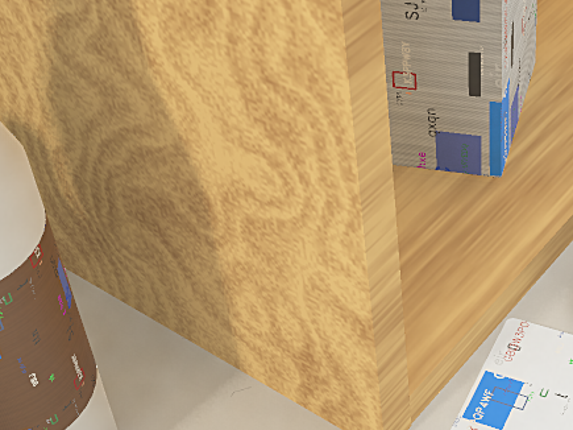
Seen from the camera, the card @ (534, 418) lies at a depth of 442 mm.
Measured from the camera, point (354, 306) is 394 mm away.
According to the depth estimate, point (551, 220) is 500 mm from the camera.
